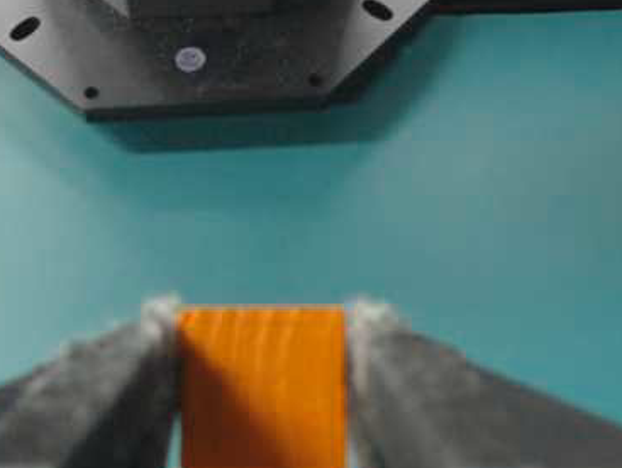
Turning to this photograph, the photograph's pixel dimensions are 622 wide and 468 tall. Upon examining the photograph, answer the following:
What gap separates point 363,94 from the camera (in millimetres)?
390

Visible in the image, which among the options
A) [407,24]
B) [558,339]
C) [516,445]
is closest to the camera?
[516,445]

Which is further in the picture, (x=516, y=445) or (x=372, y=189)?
(x=372, y=189)

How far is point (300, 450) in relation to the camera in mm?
154

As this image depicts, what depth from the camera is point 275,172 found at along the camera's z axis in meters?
0.372

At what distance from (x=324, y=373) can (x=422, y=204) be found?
217mm

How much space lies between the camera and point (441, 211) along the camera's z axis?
1.197ft

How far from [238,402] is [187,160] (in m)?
0.228

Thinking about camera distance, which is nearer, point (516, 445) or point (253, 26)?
point (516, 445)

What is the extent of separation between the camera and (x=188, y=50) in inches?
14.79

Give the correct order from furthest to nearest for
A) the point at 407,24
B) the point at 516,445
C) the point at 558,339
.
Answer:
the point at 407,24
the point at 558,339
the point at 516,445

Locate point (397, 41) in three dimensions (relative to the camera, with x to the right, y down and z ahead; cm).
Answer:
(3.1, -6.8, 39.6)

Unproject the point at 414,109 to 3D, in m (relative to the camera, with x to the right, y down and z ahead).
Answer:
(0.036, -0.043, 0.388)

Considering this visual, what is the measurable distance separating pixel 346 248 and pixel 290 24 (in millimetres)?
83

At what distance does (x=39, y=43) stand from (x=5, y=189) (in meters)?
0.052

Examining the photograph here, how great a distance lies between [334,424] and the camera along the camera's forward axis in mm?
154

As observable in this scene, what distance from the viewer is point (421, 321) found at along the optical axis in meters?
0.343

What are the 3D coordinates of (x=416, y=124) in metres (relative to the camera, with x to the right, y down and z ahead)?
(0.036, -0.038, 0.384)

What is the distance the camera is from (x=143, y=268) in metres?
0.351

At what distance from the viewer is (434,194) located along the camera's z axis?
1.208 ft

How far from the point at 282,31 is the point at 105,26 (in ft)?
0.199

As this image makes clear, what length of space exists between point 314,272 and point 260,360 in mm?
198

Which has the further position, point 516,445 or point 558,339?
point 558,339
